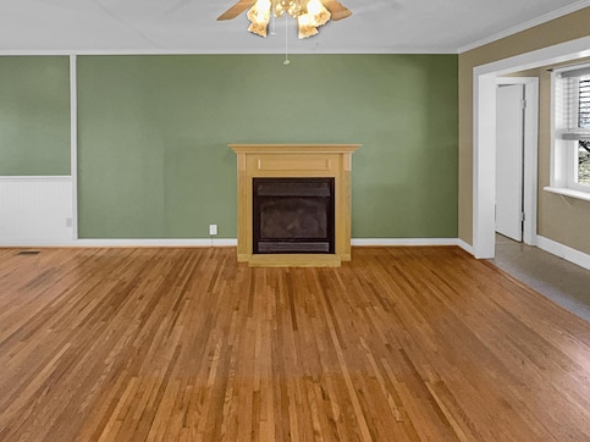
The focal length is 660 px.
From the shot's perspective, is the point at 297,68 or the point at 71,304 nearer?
the point at 71,304

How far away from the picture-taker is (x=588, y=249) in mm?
6219

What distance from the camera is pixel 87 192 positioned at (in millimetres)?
7369

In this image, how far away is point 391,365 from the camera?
362 cm

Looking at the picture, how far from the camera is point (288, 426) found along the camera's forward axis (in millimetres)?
2820

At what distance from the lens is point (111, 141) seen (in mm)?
7331

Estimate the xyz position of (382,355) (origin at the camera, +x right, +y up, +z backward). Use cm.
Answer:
(50, -78, -378)

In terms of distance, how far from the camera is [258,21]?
3.56m

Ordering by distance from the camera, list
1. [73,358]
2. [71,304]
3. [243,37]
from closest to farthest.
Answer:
[73,358], [71,304], [243,37]

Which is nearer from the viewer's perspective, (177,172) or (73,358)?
(73,358)

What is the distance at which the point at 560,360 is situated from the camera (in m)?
3.70

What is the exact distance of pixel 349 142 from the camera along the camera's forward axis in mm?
7409

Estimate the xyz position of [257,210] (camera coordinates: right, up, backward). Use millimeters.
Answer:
(-382, 104, -6575)

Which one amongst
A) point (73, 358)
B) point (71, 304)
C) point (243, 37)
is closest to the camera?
point (73, 358)

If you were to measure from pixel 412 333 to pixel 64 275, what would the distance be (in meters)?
3.37

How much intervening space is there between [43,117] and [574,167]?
572 centimetres

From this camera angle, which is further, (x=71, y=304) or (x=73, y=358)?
(x=71, y=304)

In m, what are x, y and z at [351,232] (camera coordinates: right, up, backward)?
(0.62, -0.13, -7.29)

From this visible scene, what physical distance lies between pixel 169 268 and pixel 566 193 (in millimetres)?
3930

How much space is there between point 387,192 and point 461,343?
367 cm

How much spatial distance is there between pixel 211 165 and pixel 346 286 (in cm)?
253

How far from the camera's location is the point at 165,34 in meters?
6.13

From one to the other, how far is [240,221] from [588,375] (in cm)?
382
